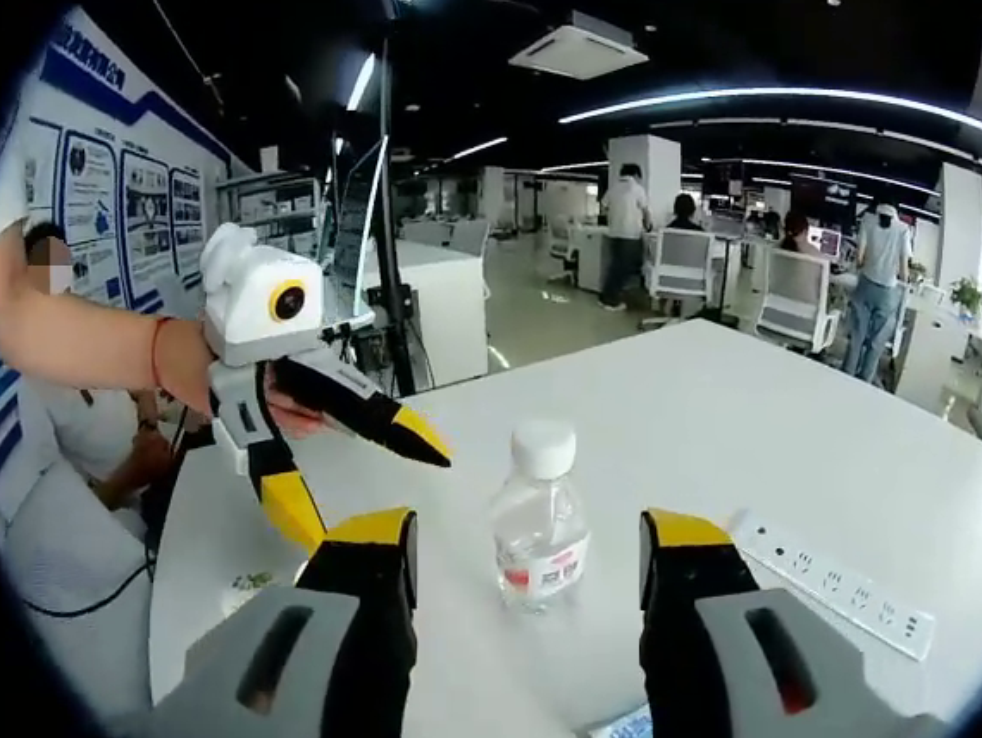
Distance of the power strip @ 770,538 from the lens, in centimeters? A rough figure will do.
26 centimeters
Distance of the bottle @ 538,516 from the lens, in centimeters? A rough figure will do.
18 centimeters
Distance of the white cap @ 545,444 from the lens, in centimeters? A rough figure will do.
17 centimeters
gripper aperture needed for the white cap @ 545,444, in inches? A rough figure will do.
1 inch
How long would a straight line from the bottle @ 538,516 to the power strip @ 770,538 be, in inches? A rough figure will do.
11 inches
